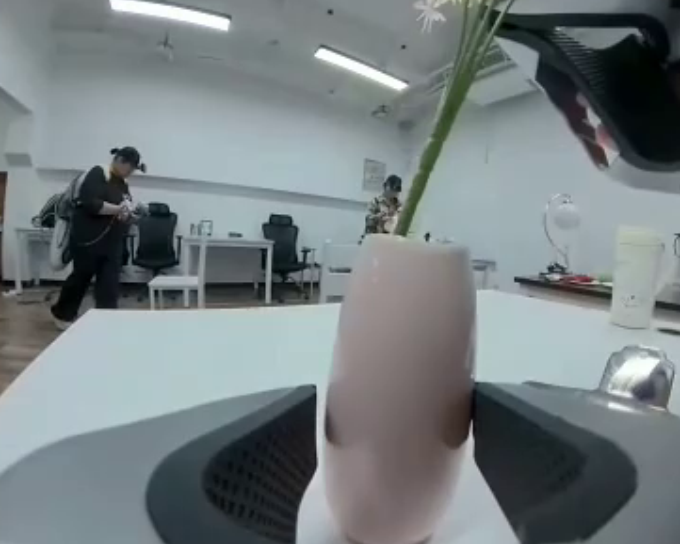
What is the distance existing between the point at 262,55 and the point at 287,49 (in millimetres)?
361

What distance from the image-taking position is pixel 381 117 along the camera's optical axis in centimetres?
458.6

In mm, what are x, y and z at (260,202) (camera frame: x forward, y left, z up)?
(4094, 1161, 988)

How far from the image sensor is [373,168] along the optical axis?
471.5 cm

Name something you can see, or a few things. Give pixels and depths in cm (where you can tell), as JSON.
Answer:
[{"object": "stems", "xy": [454, 91]}, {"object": "pale pink vase", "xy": [398, 392], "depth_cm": 8.0}]

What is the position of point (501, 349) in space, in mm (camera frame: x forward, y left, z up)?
(324, -204, -105)

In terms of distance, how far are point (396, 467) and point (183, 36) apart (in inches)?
175.61

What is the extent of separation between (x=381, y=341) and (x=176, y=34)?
442.3 centimetres

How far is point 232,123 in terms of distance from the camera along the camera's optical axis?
3.662 m

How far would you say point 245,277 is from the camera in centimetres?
418.5

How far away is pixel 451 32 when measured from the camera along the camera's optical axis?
2533mm

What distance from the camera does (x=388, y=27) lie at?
264.6 centimetres

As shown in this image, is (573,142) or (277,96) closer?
(573,142)

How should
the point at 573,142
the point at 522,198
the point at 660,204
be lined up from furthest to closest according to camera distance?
the point at 522,198 → the point at 573,142 → the point at 660,204

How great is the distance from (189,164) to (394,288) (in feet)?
13.966

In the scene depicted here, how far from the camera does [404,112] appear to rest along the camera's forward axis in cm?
440.7

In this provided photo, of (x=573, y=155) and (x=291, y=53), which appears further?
(x=291, y=53)

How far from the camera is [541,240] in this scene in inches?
105.88
